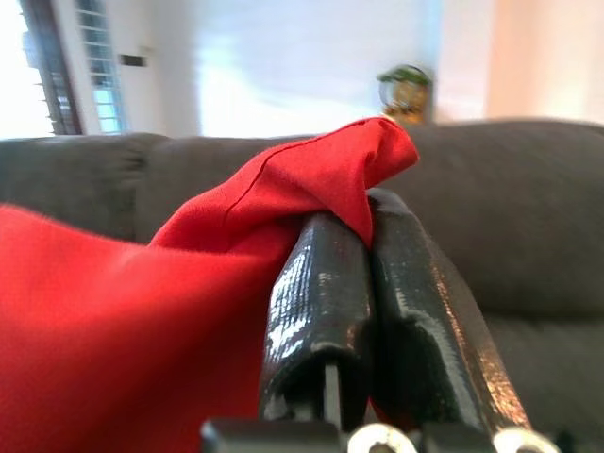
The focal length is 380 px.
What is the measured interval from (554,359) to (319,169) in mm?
452

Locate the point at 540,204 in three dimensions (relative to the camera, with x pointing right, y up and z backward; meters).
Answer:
(0.242, 0.019, -0.386)

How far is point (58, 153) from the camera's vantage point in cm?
76.1

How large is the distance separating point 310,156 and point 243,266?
0.027m

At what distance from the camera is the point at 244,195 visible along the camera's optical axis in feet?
0.282

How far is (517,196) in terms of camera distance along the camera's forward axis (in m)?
0.392

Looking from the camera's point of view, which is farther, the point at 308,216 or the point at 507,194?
the point at 507,194

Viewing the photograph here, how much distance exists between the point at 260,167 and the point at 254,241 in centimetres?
1.6

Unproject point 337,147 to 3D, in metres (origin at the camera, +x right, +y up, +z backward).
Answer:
(0.007, 0.015, -0.077)

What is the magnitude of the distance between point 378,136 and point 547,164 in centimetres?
39.1

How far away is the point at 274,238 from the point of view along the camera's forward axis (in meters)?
0.084

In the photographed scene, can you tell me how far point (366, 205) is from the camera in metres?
0.070

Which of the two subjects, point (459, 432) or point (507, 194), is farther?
point (507, 194)

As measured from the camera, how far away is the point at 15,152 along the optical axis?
797 millimetres

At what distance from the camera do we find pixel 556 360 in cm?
40.6

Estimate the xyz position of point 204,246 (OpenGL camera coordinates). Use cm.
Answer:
(-2.3, -0.6, -8.9)

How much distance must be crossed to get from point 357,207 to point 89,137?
83.8cm

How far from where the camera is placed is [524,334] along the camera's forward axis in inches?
16.60

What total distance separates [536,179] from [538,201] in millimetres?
22

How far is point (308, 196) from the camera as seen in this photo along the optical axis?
3.07 inches
